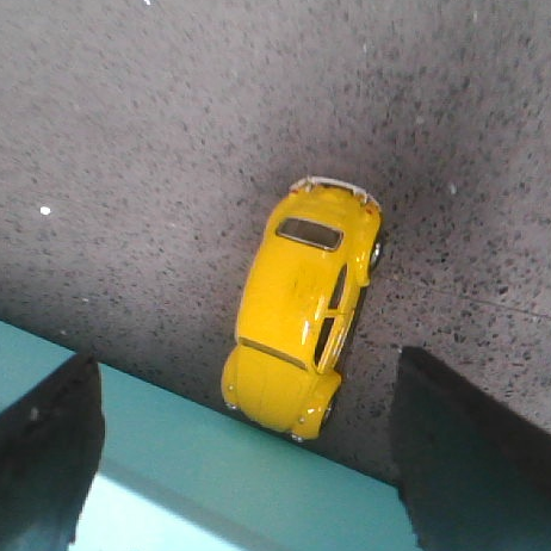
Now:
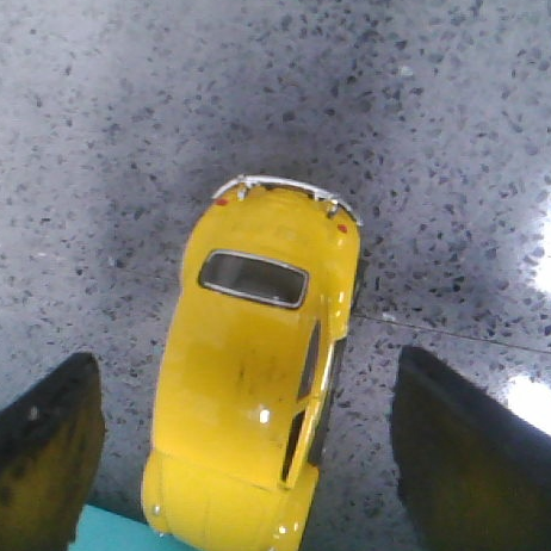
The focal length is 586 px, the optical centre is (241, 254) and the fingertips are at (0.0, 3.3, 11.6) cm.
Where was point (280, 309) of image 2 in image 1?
[322, 250]
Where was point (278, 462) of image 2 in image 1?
[312, 347]
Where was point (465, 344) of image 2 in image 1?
[447, 297]
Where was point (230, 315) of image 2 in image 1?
[292, 250]
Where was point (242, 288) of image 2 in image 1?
[301, 236]
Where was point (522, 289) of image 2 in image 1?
[486, 262]
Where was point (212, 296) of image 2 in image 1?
[282, 240]
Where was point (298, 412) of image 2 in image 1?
[328, 316]
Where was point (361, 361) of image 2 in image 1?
[377, 306]
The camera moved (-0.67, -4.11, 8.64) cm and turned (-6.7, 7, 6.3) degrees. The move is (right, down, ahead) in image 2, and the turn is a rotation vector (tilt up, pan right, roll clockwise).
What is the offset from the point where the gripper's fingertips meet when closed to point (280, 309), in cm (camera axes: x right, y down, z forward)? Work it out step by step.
Match in image 1: (322, 250)
Lens distortion: small
Corrected for the turn = (322, 250) rotated by (6.7, -7, -6.3) degrees = (246, 177)
Disparity in y = 177 - 309 = -132 px
Pixels from centre = 177 - 254 = -77 px
Depth = (focal length * move down - pixels from centre * move ahead) / disparity = (586 * (-4.11) - (-77) * 8.64) / (-132) = (-2408.46 - (-665.28)) / (-132) = -1743.18 / (-132) = 13.2 cm
Right of the camera = (x - centre x) * depth / focal length = (280 - 241) * 13.2 / 586 = 0.9 cm
Down from the camera = (y - centre y) * depth / focal length = (309 - 254) * 13.2 / 586 = 1.2 cm
Offset = (right, down, depth) - fingertips = (0.9, 1.2, 13.2) - (0.0, 3.3, 11.6) = (0.9, -2.1, 1.6) cm
Is that point where the fingertips would close? no
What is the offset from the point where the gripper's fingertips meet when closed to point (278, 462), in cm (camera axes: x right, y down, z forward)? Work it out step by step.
Match in image 1: (312, 347)
Lens distortion: small
Corrected for the turn = (312, 347) rotated by (6.7, -7, -6.3) degrees = (246, 273)
Disparity in y = 273 - 462 = -189 px
Pixels from centre = 273 - 254 = 19 px
Depth = (focal length * move down - pixels from centre * move ahead) / disparity = (586 * (-4.11) - 19 * 8.64) / (-189) = (-2408.46 - 164.16) / (-189) = -2572.62 / (-189) = 13.6 cm
Right of the camera = (x - centre x) * depth / focal length = (278 - 241) * 13.6 / 586 = 0.9 cm
Down from the camera = (y - centre y) * depth / focal length = (462 - 254) * 13.6 / 586 = 4.8 cm
Offset = (right, down, depth) - fingertips = (0.9, 4.8, 13.6) - (0.0, 3.3, 11.6) = (0.9, 1.5, 2.0) cm
Is that point where the fingertips would close? no
